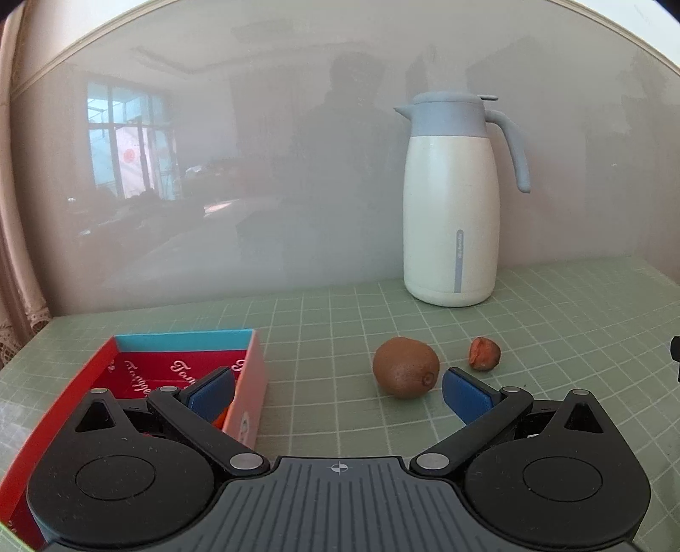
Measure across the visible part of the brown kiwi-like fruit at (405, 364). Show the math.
Actual span: about 4.9 cm
Endpoints: (398, 398), (412, 339)
Span in pixels = sqrt((412 - 398)^2 + (398 - 339)^2) = 61 px
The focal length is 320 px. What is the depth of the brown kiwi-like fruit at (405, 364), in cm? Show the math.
Depth = focal length * actual span / span in pixels = 320 * 4.9 / 61 = 25.7 cm
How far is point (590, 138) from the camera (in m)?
0.392
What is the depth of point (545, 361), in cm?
26.1
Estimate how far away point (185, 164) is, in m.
0.408
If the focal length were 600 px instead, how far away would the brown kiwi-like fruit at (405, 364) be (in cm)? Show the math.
Depth = focal length * actual span / span in pixels = 600 * 4.9 / 61 = 48.2 cm
